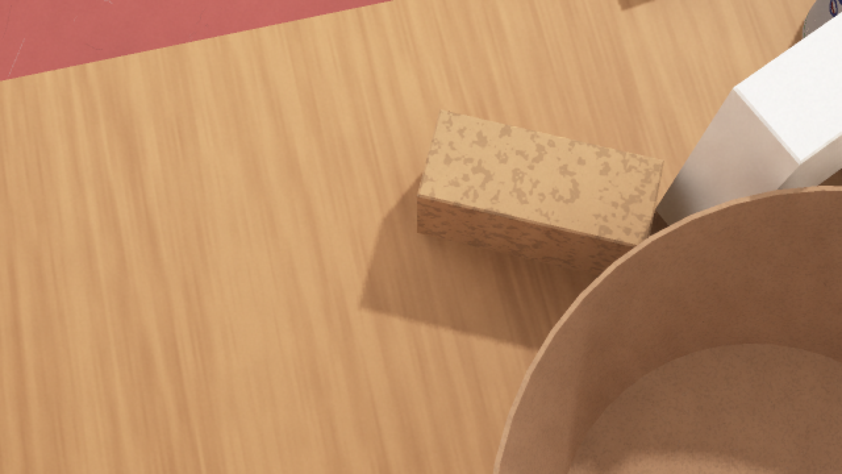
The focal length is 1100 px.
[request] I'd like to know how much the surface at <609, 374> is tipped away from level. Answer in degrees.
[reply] 73
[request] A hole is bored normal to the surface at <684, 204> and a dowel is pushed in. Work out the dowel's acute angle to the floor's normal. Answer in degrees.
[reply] 90
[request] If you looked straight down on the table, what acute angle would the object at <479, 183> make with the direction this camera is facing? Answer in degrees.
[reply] 76
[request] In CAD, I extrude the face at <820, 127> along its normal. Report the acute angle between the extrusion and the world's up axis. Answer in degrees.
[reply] 0
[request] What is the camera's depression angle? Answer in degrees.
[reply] 73
